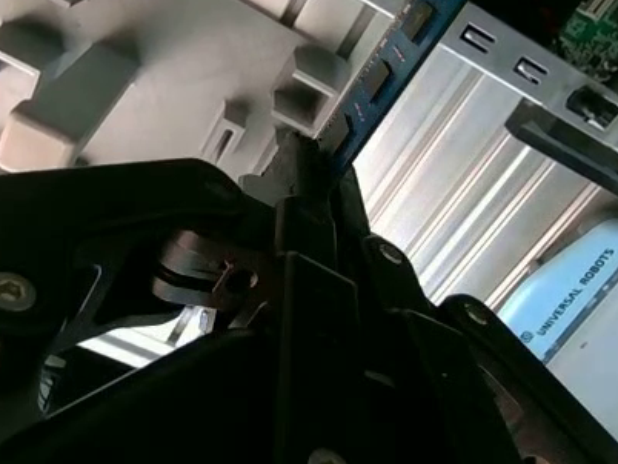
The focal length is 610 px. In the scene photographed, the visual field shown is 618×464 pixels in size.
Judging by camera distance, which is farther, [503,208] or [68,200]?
[503,208]

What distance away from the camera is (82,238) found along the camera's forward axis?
0.091 metres

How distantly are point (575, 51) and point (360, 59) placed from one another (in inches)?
4.92

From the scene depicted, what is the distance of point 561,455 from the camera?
10.3cm

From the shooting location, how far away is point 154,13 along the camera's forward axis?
34.8cm

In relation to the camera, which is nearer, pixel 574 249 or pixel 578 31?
pixel 578 31

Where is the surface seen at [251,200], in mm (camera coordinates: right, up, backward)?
(-12, 7, -128)

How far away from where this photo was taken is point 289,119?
0.347m

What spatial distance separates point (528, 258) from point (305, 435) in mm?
413

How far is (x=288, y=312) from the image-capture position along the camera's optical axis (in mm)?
89

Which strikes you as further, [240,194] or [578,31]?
[578,31]

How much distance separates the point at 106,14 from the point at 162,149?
0.089 m

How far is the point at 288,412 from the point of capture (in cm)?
7.3

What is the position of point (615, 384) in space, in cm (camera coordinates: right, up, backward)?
(24.3, -12.2, -50.0)

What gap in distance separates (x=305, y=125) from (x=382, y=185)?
0.091m

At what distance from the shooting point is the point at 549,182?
42.1 cm

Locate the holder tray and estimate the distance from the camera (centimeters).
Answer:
(151,11), 34.8 centimeters

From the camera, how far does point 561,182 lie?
0.422 metres
